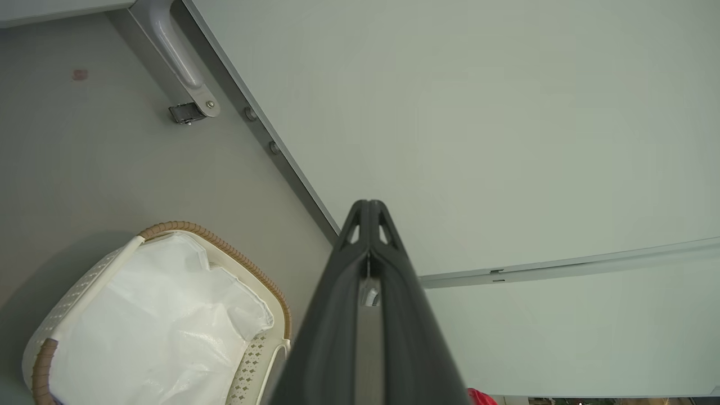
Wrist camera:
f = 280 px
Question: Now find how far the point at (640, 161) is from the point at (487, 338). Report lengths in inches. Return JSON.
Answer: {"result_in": 32.8}

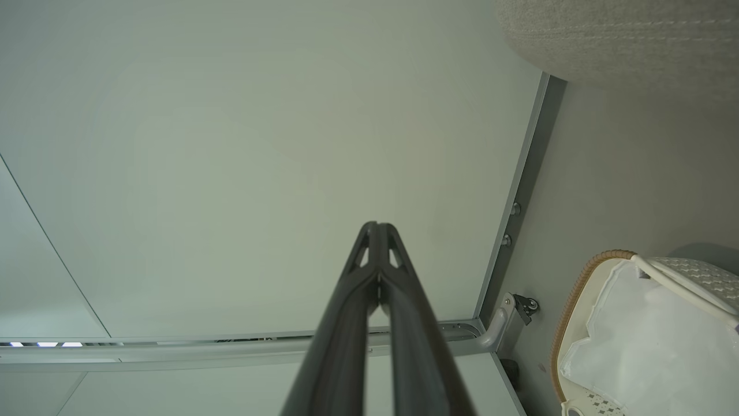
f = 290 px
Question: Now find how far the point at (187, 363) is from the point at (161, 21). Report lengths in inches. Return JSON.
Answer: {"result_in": 33.1}

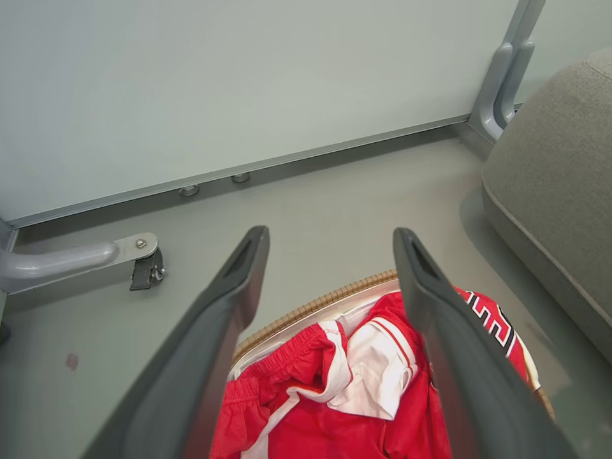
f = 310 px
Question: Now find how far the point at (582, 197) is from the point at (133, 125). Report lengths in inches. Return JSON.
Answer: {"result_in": 24.1}

